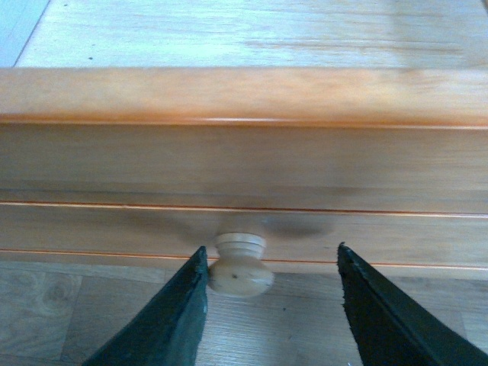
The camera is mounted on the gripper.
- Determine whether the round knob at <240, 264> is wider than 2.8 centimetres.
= No
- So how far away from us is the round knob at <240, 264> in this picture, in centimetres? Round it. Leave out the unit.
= 9
